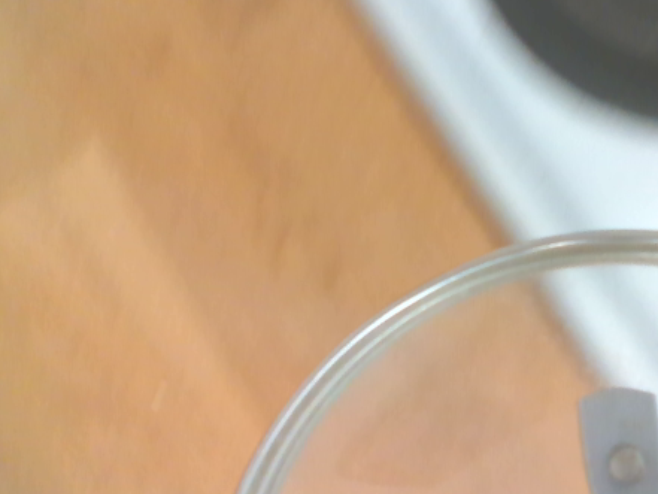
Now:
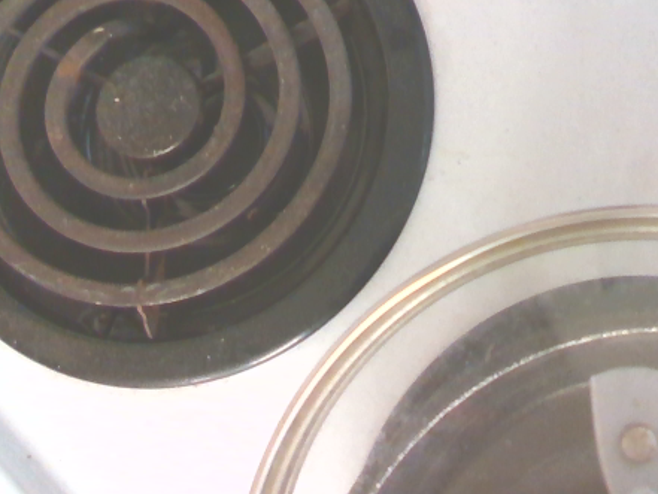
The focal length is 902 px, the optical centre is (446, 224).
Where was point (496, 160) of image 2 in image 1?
out of view
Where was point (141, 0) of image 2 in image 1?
out of view
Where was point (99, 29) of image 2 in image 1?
out of view
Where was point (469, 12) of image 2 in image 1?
out of view
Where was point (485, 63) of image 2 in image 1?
out of view
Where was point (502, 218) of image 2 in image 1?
out of view
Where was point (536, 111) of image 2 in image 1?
out of view
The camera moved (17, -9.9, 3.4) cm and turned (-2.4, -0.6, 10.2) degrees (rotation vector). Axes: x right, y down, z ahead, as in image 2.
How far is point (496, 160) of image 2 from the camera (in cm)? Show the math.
Same point in image 1: out of view, so can't triangulate
Depth by eye ≈ 29.9 cm
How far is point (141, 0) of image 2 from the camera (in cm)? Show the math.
Same point in image 1: out of view, so can't triangulate
Depth by eye ≈ 31.1 cm
